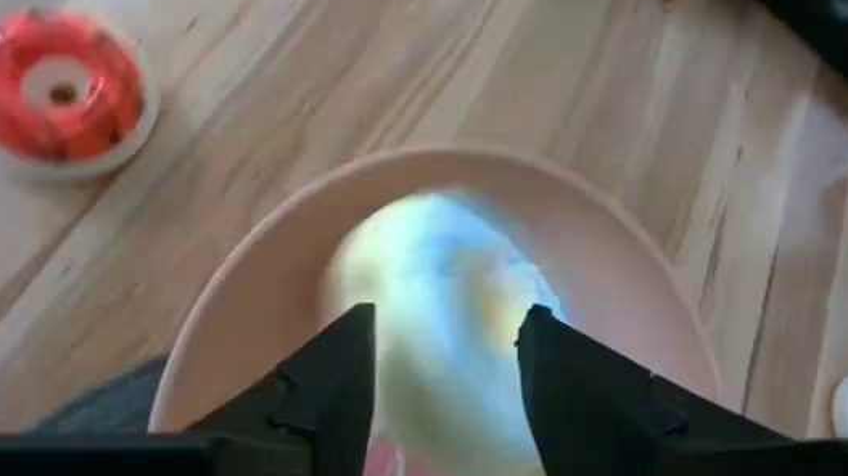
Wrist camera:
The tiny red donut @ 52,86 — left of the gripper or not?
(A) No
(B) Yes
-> (B) Yes
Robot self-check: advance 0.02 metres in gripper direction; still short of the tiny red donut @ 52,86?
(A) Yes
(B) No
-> (A) Yes
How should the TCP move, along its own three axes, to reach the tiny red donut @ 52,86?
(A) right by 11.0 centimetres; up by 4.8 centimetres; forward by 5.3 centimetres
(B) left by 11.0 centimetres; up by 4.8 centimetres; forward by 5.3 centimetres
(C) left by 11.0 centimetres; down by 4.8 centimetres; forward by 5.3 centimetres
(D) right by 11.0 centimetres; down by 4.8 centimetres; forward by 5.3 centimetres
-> (B) left by 11.0 centimetres; up by 4.8 centimetres; forward by 5.3 centimetres
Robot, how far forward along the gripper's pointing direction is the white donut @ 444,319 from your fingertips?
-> 2.1 centimetres.
